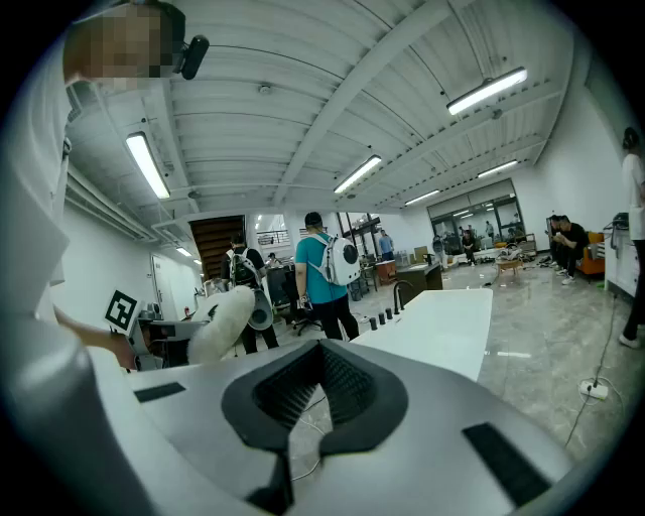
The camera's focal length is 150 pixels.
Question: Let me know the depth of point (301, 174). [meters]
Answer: 2.523 m

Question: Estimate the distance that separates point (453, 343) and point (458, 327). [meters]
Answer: 0.172 m

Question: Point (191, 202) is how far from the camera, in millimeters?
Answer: 2011 mm

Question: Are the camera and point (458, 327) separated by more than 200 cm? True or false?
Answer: False

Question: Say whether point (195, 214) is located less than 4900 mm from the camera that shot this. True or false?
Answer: True

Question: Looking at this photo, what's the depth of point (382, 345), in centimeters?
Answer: 95.8 cm

